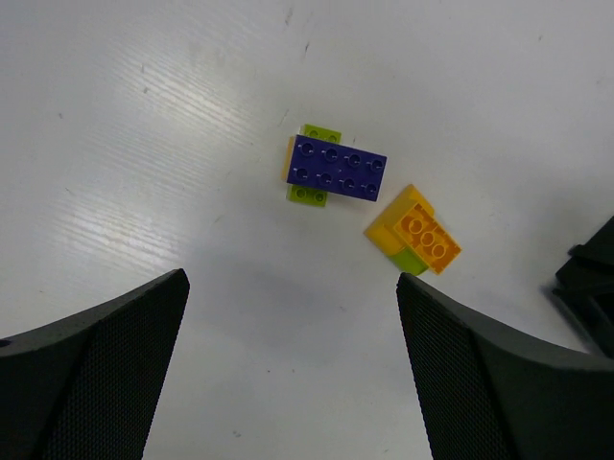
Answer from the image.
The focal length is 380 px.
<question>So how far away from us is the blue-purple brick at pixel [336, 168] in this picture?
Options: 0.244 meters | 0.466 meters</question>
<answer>0.244 meters</answer>
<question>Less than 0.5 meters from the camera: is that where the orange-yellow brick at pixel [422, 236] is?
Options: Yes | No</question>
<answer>Yes</answer>
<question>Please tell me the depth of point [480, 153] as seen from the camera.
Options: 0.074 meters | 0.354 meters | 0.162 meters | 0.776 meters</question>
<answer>0.354 meters</answer>
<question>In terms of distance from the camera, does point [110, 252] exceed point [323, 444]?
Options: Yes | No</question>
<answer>No</answer>
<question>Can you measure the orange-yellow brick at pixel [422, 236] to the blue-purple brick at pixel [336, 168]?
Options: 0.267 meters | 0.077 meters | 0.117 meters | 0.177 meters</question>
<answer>0.117 meters</answer>
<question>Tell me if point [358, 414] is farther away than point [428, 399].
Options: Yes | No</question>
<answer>Yes</answer>
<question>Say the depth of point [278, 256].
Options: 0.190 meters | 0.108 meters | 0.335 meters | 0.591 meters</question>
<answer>0.335 meters</answer>
